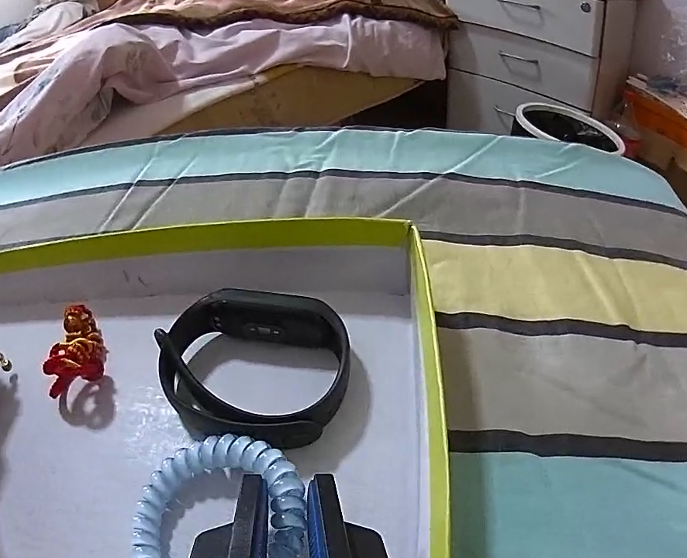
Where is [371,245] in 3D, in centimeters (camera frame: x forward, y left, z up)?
(17.5, -1.0, 1.2)

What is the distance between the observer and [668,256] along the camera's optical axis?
20.6cm

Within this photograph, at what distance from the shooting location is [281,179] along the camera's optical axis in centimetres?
26.0

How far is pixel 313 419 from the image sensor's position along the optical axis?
0.442 feet

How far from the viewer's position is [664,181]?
0.866ft

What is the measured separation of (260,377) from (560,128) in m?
1.04

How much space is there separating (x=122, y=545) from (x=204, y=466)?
0.120 feet

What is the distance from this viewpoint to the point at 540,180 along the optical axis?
251 millimetres

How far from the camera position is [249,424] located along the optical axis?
0.427ft

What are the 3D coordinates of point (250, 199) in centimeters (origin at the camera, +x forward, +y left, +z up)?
(24.9, 4.8, 4.3)

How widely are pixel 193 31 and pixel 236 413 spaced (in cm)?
89.9

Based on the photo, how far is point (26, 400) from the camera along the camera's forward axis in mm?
154

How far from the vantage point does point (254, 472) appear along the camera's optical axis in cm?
12.3

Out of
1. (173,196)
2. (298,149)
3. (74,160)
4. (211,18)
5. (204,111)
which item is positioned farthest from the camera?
(211,18)

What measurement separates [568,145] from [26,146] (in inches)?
25.48

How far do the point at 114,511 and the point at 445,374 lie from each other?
0.12 m

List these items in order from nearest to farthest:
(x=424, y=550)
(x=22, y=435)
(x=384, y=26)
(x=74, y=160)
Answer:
1. (x=424, y=550)
2. (x=22, y=435)
3. (x=74, y=160)
4. (x=384, y=26)

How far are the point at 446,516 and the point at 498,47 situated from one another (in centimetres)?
117.0

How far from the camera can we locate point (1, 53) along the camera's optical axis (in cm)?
174.4

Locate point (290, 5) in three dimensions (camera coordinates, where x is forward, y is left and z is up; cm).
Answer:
(94.7, 9.6, 62.3)

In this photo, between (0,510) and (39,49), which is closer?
(0,510)

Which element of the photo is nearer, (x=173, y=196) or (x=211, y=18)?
(x=173, y=196)

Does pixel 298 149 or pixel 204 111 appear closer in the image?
pixel 298 149
